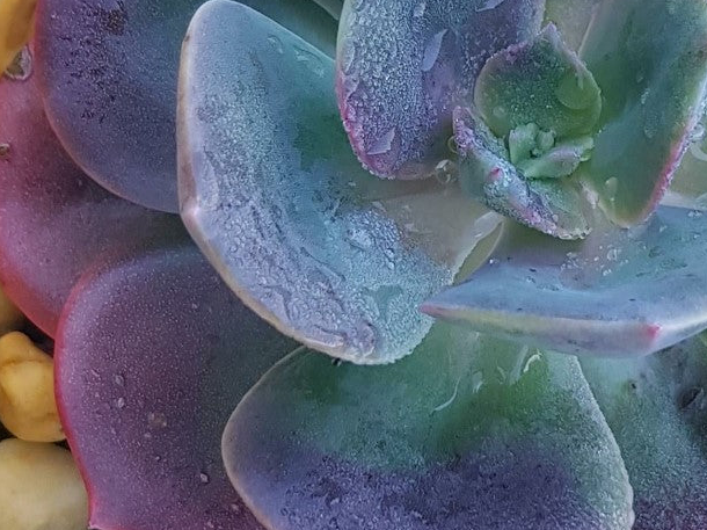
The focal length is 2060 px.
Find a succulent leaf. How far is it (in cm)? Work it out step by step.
Pixel: (438, 477)
Edges: (227, 437), (631, 513)
Apparent size = √((631 − 227)² + (513 − 437)²) = 411 px
True size ≈ 4.2 cm
Depth = focal length × true size / apparent size = 2060 × 4.2 / 411 = 21.1 cm
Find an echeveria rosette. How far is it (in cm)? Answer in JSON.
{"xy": [500, 157], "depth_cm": 21.6}
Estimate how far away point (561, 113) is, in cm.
22.1
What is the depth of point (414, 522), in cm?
20.6
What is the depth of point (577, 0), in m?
0.229
